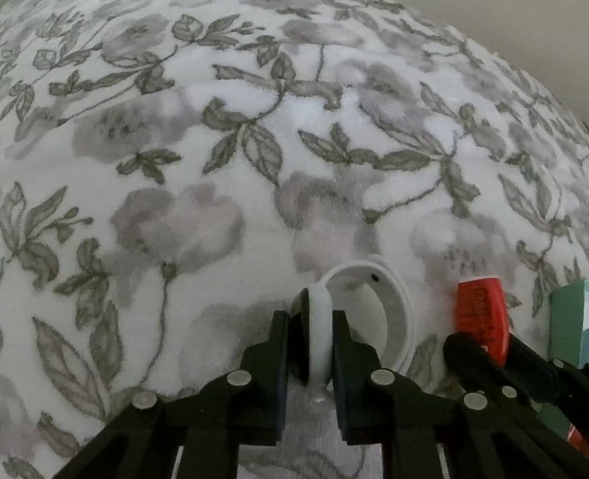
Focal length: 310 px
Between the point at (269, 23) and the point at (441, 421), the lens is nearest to the point at (441, 421).
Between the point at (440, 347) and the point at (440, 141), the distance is 0.129 m.
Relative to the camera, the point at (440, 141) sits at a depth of 0.177 m.
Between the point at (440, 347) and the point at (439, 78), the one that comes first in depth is the point at (440, 347).
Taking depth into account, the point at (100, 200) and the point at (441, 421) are 0.168 m apart.
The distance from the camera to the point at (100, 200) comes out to 0.133 m.
